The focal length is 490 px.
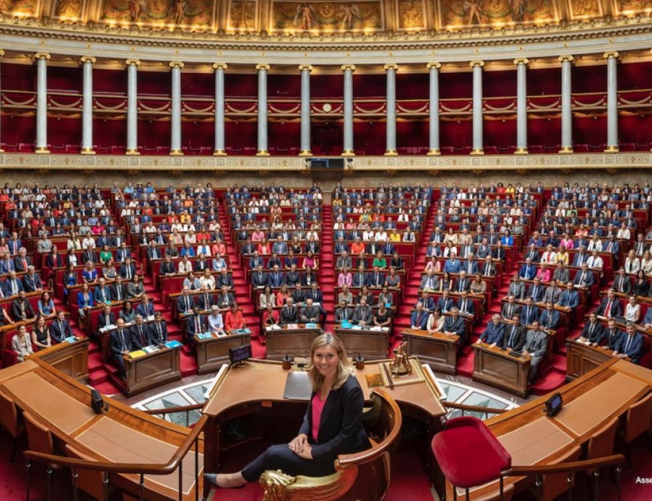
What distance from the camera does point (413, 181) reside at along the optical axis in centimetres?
2173

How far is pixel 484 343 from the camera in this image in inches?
356

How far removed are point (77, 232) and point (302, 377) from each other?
35.2ft

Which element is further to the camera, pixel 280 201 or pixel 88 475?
pixel 280 201

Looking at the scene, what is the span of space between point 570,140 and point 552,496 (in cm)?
2017

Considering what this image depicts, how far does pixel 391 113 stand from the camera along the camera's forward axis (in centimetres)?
2239

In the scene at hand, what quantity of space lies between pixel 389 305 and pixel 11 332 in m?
7.08

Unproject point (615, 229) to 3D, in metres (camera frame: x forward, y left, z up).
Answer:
(12.64, -7.42, 0.53)

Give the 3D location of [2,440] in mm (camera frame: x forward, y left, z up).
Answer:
(4840, 3172, -1866)

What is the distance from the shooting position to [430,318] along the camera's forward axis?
9914 millimetres

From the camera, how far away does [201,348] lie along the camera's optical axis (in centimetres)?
917

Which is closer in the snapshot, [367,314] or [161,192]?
[367,314]

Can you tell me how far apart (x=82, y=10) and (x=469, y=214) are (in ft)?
58.0

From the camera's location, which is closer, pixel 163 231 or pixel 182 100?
pixel 163 231

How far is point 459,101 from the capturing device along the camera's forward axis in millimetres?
22484

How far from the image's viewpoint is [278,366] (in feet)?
18.5

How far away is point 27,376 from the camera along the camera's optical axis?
4.98 m

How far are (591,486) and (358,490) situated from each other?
2.19 m

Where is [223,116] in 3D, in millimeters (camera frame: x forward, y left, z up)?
(22125, 4577, 6003)

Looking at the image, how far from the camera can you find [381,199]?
58.4 feet

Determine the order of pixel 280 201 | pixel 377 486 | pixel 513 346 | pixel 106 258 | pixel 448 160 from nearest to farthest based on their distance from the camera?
1. pixel 377 486
2. pixel 513 346
3. pixel 106 258
4. pixel 280 201
5. pixel 448 160

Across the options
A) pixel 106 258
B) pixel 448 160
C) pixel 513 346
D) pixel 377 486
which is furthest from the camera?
pixel 448 160

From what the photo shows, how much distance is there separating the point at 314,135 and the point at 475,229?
1205 cm
